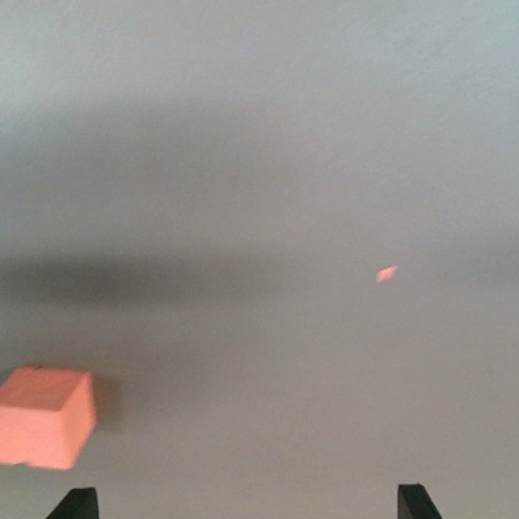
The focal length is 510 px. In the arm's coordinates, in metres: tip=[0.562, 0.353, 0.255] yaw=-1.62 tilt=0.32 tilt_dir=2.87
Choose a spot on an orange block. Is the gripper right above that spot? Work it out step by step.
Orange block: pixel (41, 413)
Where the gripper would land: (288, 248)
Offset right in the picture: about -0.197 m
Offset up in the picture: about -0.122 m
Picture right, in the arm's axes = (cos(yaw), sin(yaw)) = (cos(-1.62), sin(-1.62)) = (-0.049, -0.999)
Picture up, in the arm's axes = (-sin(yaw), cos(yaw)) = (0.999, -0.049)
Move = offset right * picture right + offset up * picture up = -0.197 * (-0.049, -0.999) + (-0.122) * (0.999, -0.049) = (-0.112, 0.203) m
Goal = tip + move = (0.562, 0.353) + (-0.112, 0.203) = (0.450, 0.556) m
Length of the move = sqrt((-0.112)^2 + 0.203^2) = 0.232 m
Lined up (within 0.02 m)? 0.232 >= 0.02, so no
